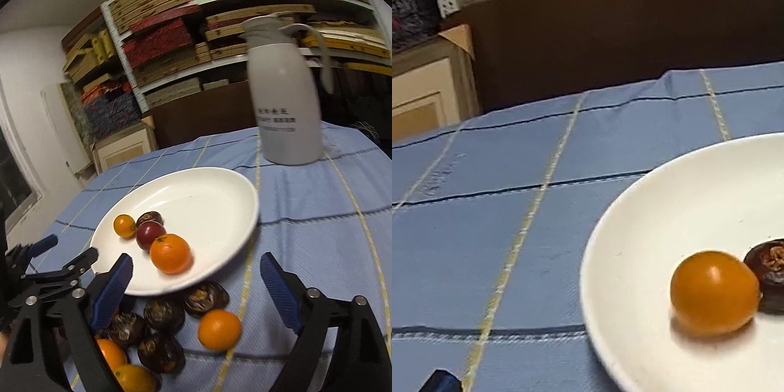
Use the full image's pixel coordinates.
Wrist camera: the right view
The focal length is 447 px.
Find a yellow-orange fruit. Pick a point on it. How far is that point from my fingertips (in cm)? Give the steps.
Where the fingertips would meet: pixel (639, 369), depth ≈ 13.1 cm
Yellow-orange fruit: pixel (713, 292), depth ≈ 18.2 cm
Forward = object depth − fingertip depth = 18.2 − 13.1 = 5.1 cm
Right of the fingertips ≈ 3.1 cm
Down from the fingertips ≈ -1.8 cm
Distance = √(forward² + right² + down²) = √(5.1² + 3.1² + (-1.8)²) = 6.2 cm
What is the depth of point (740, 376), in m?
0.18
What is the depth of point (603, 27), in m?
1.00
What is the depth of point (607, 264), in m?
0.22
